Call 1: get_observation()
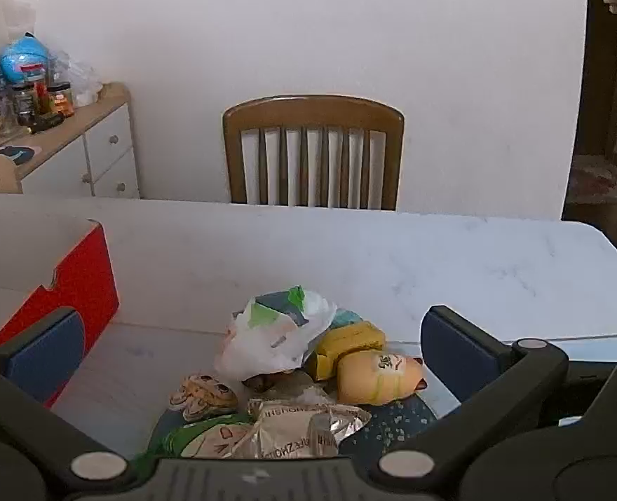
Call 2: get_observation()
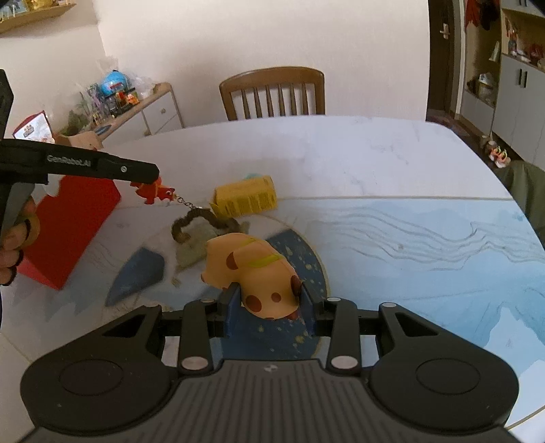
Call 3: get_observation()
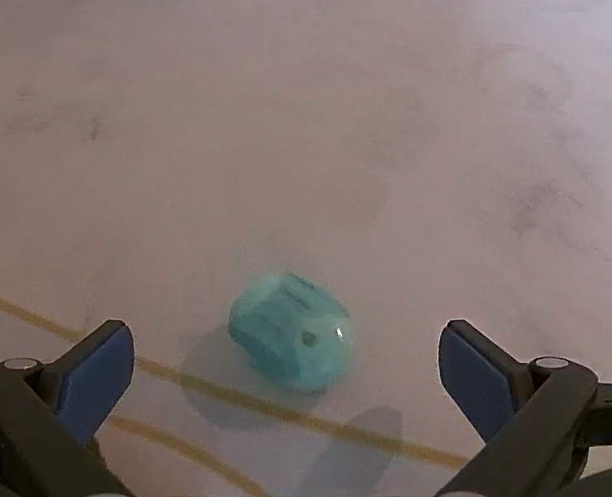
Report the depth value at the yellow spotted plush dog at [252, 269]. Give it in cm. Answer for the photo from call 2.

The yellow spotted plush dog at [252, 269] sits about 13.7 cm away.

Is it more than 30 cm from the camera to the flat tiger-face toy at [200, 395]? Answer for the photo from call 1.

yes

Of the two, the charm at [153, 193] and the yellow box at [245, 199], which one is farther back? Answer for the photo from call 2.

The yellow box is deeper.

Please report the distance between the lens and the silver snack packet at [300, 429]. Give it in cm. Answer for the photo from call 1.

About 33.2 cm from the camera.

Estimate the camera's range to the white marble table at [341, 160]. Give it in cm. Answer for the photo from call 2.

About 36.7 cm.

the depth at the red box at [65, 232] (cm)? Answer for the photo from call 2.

27.9 cm.

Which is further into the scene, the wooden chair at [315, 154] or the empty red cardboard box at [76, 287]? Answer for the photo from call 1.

That would be the wooden chair.

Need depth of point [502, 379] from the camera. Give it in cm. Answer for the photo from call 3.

Looks like 10.0 cm.

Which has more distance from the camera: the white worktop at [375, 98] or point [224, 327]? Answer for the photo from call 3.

The more distant is the white worktop at [375, 98].

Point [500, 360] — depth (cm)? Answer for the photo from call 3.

Roughly 10.5 cm from the viewpoint.

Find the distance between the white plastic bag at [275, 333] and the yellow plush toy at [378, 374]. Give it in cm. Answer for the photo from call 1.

About 9.3 cm.

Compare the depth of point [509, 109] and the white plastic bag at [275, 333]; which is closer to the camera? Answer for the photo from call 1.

It's the white plastic bag at [275, 333].

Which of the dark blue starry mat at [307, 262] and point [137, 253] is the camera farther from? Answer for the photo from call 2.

Point [137, 253] is farther.

